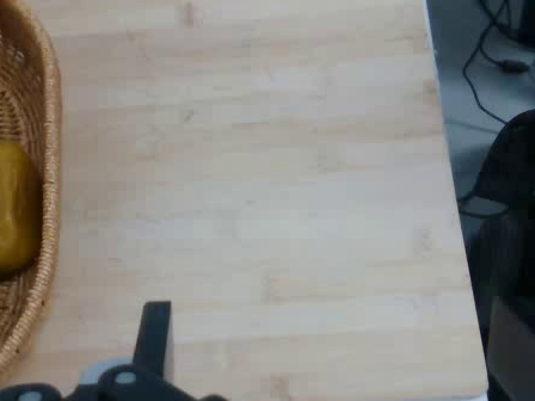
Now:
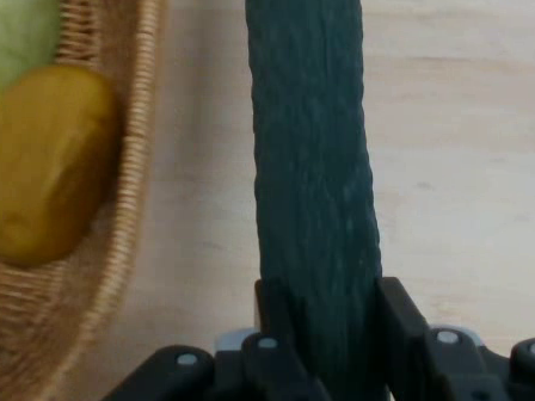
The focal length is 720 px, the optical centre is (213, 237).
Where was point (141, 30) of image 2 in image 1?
[46, 121]
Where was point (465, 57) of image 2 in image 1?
[264, 116]
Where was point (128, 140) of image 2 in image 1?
[45, 186]
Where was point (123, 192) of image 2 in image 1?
[45, 217]
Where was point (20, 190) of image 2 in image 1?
out of view
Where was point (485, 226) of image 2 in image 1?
[289, 217]
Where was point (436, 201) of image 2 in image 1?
[257, 206]
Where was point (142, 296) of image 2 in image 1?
[71, 297]
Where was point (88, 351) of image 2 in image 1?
[33, 318]
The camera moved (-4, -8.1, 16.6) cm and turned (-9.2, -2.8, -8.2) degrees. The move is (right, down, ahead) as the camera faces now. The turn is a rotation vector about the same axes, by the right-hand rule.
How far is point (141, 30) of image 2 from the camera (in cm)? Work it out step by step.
Match in image 1: (46, 121)
Lens distortion: small
With the camera's turn undone = (46, 121) rotated by (9.2, 2.8, 8.2) degrees = (104, -21)
Disparity in y = -21 − 30 = -51 px
Pixels from centre = -21 − 237 = -258 px
Depth = (focal length × move down − pixels from centre × move ahead) ÷ disparity = (720 × (-8.1) − (-258) × 16.6) ÷ (-51) = (-5832 − (-4282.8)) ÷ (-51) = -1549.2 ÷ (-51) = 30.4 cm
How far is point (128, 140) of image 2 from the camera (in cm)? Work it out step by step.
Match in image 1: (45, 186)
Lens distortion: small
With the camera's turn undone = (45, 186) rotated by (9.2, 2.8, 8.2) degrees = (95, 47)
Disparity in y = 47 − 140 = -93 px
Pixels from centre = 47 − 237 = -190 px
Depth = (focal length × move down − pixels from centre × move ahead) ÷ disparity = (720 × (-8.1) − (-190) × 16.6) ÷ (-93) = (-5832 − (-3154)) ÷ (-93) = -2678 ÷ (-93) = 28.8 cm
